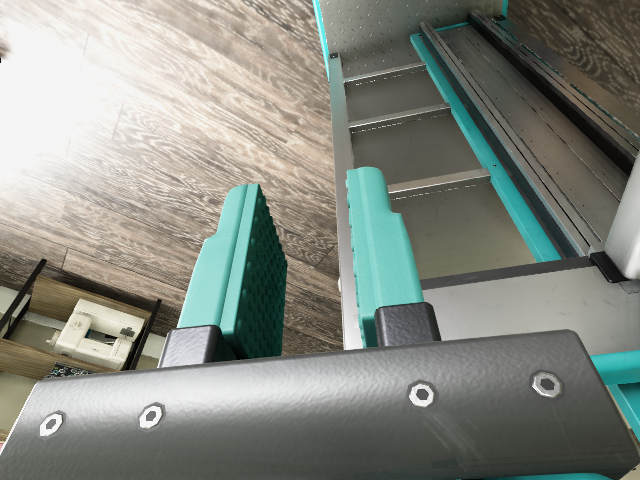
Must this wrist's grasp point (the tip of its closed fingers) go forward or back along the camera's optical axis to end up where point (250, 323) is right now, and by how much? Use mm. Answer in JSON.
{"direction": "back", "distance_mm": 38}

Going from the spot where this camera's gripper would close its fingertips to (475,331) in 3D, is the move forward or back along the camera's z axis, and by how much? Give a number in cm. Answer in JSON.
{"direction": "forward", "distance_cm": 24.3}

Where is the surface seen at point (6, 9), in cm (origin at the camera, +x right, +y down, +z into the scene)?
(-101.2, -74.4, 128.7)

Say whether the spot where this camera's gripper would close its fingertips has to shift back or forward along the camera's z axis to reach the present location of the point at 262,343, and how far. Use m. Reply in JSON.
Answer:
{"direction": "back", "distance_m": 0.032}

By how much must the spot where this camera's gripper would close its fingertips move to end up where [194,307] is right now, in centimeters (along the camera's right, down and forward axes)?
(-2.6, 2.1, -4.3)

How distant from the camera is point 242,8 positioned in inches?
50.69

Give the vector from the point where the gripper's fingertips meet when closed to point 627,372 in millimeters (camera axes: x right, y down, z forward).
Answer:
(253, 114, 194)

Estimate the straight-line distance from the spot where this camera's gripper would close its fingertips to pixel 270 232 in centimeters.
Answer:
1.6

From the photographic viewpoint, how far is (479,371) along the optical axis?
0.199 feet

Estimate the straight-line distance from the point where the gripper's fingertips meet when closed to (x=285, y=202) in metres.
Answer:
1.695

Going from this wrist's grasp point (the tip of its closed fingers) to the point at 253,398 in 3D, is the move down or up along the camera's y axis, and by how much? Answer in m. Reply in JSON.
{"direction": "down", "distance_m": 0.031}

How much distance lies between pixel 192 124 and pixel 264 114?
0.943ft

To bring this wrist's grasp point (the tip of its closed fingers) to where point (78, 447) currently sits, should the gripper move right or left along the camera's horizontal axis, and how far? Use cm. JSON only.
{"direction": "left", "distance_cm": 3.6}

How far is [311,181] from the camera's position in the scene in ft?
5.692

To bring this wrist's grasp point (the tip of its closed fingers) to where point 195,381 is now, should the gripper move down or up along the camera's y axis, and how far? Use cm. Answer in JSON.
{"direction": "down", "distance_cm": 3.0}

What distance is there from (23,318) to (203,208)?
4.058 feet

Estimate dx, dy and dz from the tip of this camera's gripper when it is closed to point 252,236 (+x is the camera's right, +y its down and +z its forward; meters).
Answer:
(-0.016, 0.005, -0.026)

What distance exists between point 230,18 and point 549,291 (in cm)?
130.9

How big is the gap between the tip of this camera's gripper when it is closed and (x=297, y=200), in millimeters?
1684

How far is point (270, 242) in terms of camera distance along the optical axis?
0.397ft
